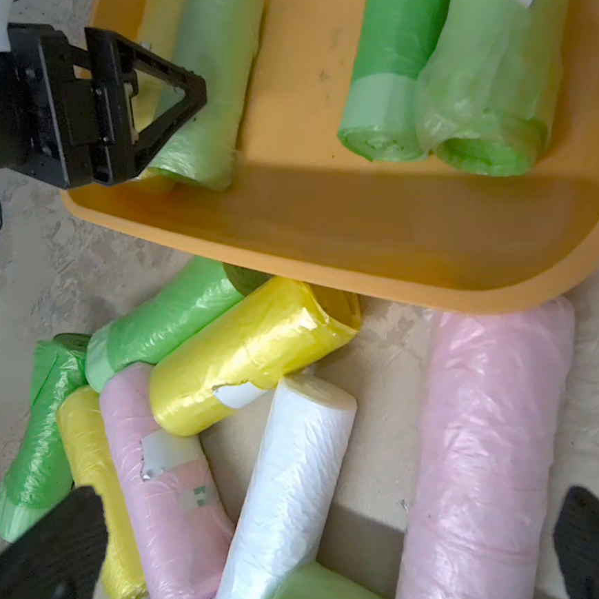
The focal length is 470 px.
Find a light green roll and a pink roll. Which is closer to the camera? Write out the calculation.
Light green roll: pixel (225, 1), depth ≈ 30.5 cm
Pink roll: pixel (500, 360), depth ≈ 17.7 cm
Compare the depths: 17.7 < 30.5
Closer: pink roll
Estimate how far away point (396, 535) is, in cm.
23.6
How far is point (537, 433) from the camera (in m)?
0.18
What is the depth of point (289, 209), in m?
0.30
